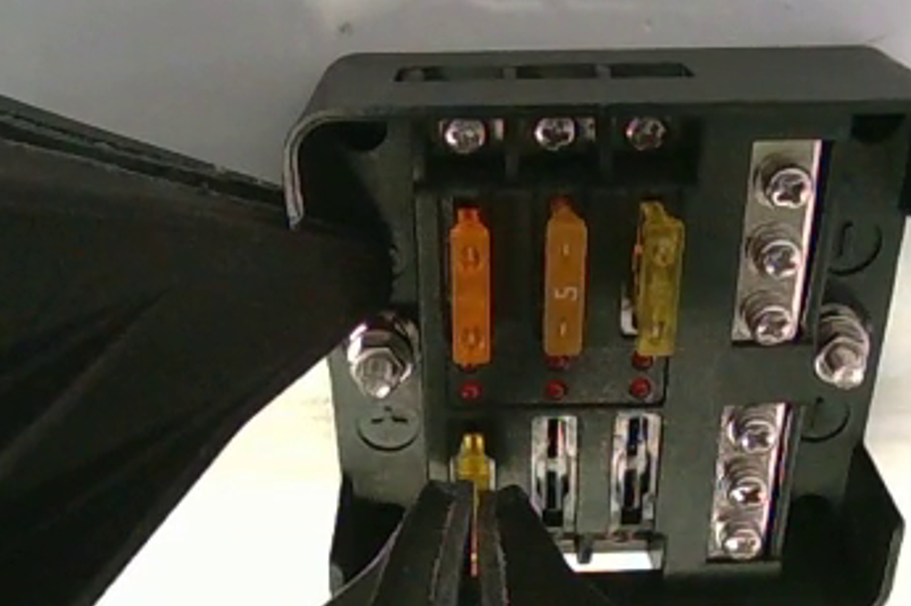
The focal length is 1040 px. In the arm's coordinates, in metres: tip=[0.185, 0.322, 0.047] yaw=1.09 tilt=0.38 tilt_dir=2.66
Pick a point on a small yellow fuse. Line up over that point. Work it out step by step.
Small yellow fuse: at (477, 457)
Spot straight below the gripper: (456, 448)
Gap right in the image ≈ 0.003 m
Gap up in the image ≈ 0.001 m
Image right, in the arm's axes = (cos(yaw), sin(yaw)) = (cos(1.09), sin(1.09)) = (0.462, 0.887)
Image up, in the arm's axes = (-sin(yaw), cos(yaw)) = (-0.887, 0.462)
Move = gap right × image right + gap up × image up = 0.003 × (0.462, 0.887) + 0.001 × (-0.887, 0.462) = (0.000, 0.003) m
Goal = tip + move = (0.185, 0.322) + (0.000, 0.003) = (0.185, 0.325) m
Distance to move = √(0.000² + 0.003²) = 0.003 m
Lined up already (within 0.02 m)? 0.003 < 0.02, so yes
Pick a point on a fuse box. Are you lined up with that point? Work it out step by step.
Fuse box: at (643, 349)
Spot straight below the gripper: (456, 448)
Gap right in the image ≈ 0.028 m
Gap up in the image ≈ 0.020 m
Image right, in the arm's axes = (cos(yaw), sin(yaw)) = (cos(1.09), sin(1.09)) = (0.462, 0.887)
Image up, in the arm's axes = (-sin(yaw), cos(yaw)) = (-0.887, 0.462)
Move = gap right × image right + gap up × image up = 0.028 × (0.462, 0.887) + 0.020 × (-0.887, 0.462) = (-0.005, 0.034) m
Goal = tip + move = (0.185, 0.322) + (-0.005, 0.034) = (0.180, 0.356) m
Distance to move = √((-0.005)² + 0.034²) = 0.034 m
Lined up (within 0.02 m)? 0.034 ≥ 0.02, so no
